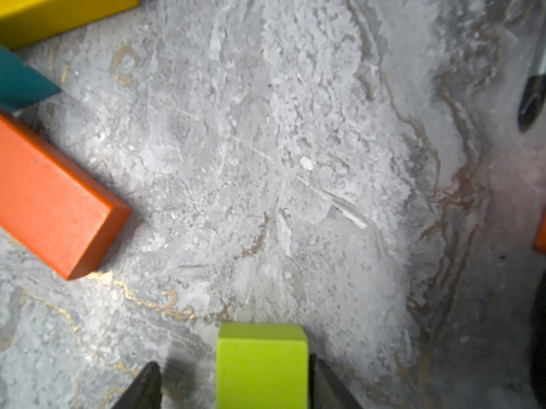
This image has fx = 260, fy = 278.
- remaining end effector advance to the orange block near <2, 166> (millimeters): 22
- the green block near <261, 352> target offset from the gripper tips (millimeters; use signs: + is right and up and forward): (+7, +21, -7)
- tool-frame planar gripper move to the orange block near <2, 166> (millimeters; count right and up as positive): (-77, +67)
